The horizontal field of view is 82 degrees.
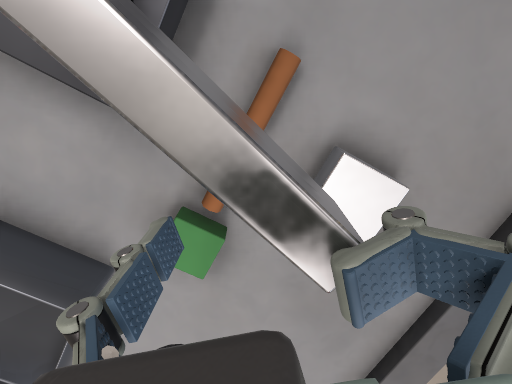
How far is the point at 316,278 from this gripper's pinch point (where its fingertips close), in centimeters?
6.4

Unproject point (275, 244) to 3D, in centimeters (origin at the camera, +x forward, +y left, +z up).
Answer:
(10.8, -0.7, -1.9)

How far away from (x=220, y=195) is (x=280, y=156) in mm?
33

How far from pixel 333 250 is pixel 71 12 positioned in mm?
111

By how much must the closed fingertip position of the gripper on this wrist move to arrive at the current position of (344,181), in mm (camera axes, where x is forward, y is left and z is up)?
(81, -72, 26)

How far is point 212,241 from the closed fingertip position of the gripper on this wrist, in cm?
11.2

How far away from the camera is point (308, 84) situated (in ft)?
0.83

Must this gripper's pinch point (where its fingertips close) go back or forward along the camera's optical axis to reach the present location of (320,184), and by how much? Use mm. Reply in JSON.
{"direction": "forward", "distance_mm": 87}

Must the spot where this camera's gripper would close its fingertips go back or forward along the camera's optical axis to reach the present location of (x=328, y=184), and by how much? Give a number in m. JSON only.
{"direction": "forward", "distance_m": 0.082}

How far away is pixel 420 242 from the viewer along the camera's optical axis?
100 mm

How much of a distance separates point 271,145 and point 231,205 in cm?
3.7

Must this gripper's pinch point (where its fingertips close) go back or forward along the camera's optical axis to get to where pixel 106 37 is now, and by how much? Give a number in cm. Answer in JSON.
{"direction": "back", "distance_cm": 8.6}

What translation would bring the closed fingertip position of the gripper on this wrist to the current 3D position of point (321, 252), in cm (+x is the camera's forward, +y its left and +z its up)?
(-6.2, -2.0, -0.6)

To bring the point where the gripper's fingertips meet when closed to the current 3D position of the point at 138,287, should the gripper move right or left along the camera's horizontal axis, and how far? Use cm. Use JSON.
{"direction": "left", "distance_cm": 5.7}

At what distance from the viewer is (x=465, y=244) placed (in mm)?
92

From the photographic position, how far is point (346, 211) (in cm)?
26.1

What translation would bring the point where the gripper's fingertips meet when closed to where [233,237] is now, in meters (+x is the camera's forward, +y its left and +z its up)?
(0.131, 0.027, -0.030)

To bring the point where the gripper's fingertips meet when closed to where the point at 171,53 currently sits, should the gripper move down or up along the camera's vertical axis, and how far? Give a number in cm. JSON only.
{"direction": "up", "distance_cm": 6.4}

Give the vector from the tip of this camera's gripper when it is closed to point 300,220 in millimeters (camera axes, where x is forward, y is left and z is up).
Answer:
(-67, -12, 6)

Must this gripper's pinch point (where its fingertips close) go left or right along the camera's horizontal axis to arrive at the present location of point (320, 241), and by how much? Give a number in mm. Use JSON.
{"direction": "right", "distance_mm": 19}
